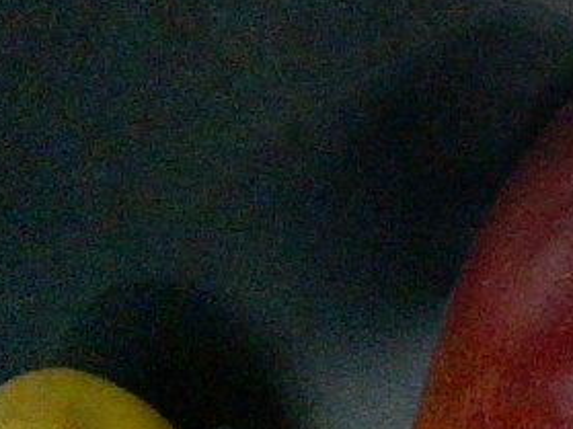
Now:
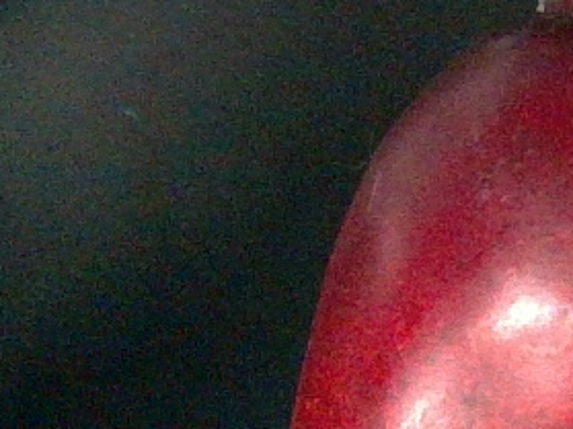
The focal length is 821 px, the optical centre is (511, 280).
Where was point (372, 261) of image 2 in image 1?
moved
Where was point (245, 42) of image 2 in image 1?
out of view
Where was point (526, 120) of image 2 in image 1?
moved
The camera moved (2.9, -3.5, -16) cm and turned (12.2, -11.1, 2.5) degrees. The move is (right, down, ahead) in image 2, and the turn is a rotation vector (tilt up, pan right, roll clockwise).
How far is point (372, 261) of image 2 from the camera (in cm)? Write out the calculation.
In image 1: it moved, so can't triangulate
Depth by eye: about 7.4 cm
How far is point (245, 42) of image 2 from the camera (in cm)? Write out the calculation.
In image 1: out of view, so can't triangulate
Depth by eye: about 39.5 cm
